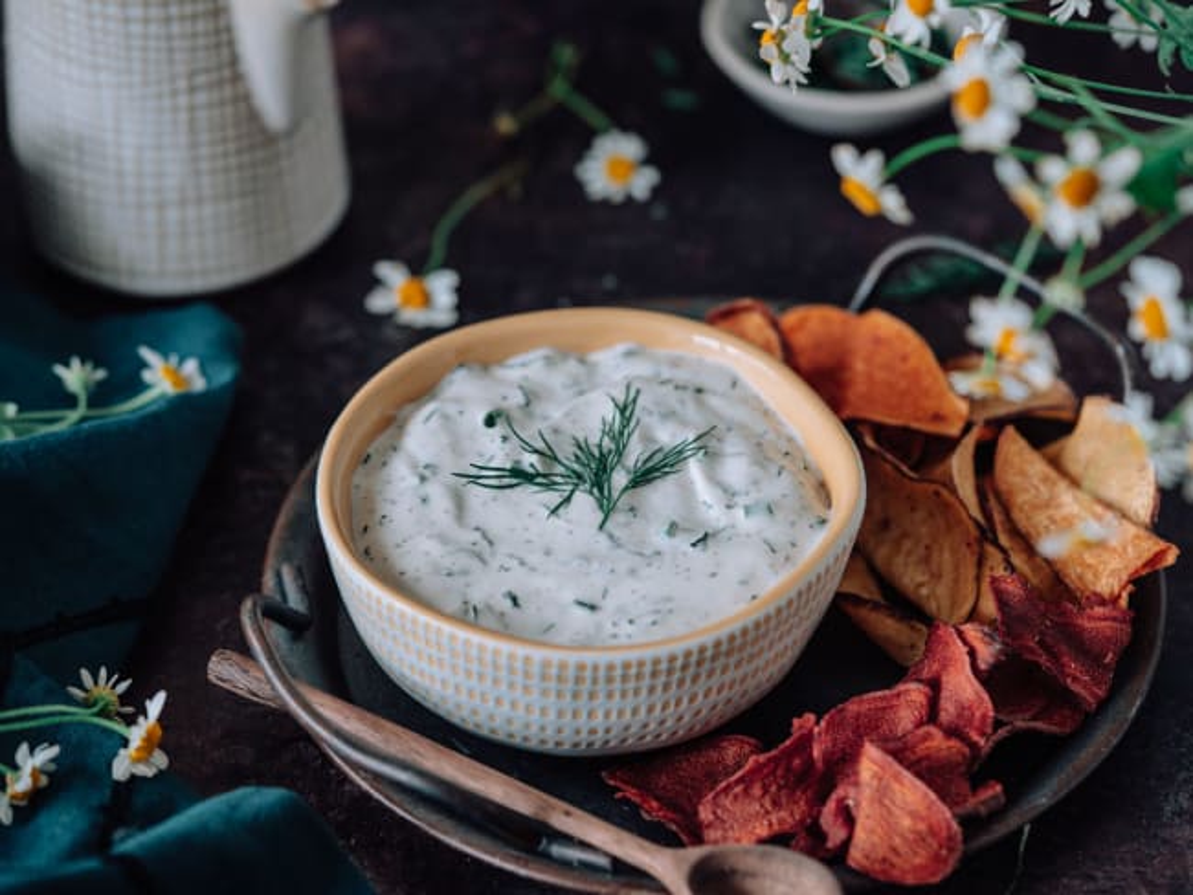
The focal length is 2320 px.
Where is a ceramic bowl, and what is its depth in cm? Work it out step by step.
Position in the image: (566, 672)
Opposite edges: (327, 551), (837, 580)
Size in pixels = sqrt((837 - 327)**2 + (580 - 551)**2) = 511 px
Physical size ~ 11.6 cm
Distance = focal length * physical size / size in pixels = 2320 * 11.6 / 511 = 52.7 cm
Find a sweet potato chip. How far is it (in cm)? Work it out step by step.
Position in the image: (872, 369)
Opposite edges: (780, 318), (964, 420)
Size in pixels = sqrt((964 - 780)**2 + (420 - 318)**2) = 210 px
Physical size ~ 5.7 cm
Distance = focal length * physical size / size in pixels = 2320 * 5.7 / 210 = 63.0 cm
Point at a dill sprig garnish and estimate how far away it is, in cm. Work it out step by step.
Position in the image: (590, 461)
Opposite edges: (452, 474), (703, 444)
Size in pixels = sqrt((703 - 452)**2 + (474 - 444)**2) = 253 px
Physical size ~ 6.0 cm
Distance = focal length * physical size / size in pixels = 2320 * 6.0 / 253 = 55.0 cm
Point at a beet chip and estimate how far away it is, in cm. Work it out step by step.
Position in the image: (681, 780)
Opposite edges: (617, 796), (760, 743)
Size in pixels = sqrt((760 - 617)**2 + (796 - 743)**2) = 153 px
Physical size ~ 3.5 cm
Distance = focal length * physical size / size in pixels = 2320 * 3.5 / 153 = 53.1 cm
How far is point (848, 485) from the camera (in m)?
0.55
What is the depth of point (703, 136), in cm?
81.2
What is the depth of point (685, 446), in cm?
56.1
